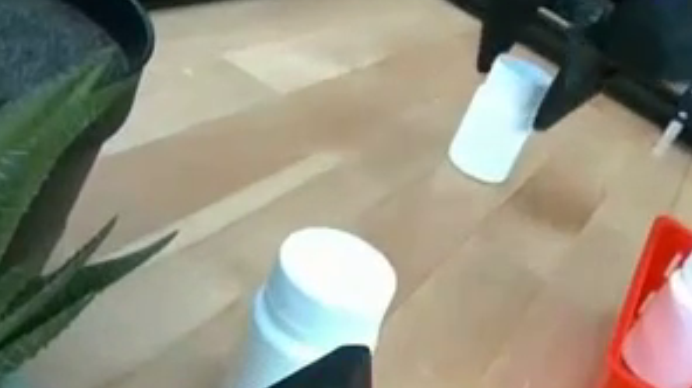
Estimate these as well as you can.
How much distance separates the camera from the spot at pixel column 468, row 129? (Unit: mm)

Roughly 465 mm from the viewpoint.

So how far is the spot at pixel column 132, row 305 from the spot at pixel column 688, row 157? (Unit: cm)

Just about 54.5 cm.

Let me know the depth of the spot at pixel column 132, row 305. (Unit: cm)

Maybe 29.4 cm.

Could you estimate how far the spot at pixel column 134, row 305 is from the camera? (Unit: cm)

About 29.4 cm from the camera.

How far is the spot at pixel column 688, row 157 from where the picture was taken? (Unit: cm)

Approximately 66.3 cm.

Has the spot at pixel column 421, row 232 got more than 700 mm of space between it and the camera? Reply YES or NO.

NO

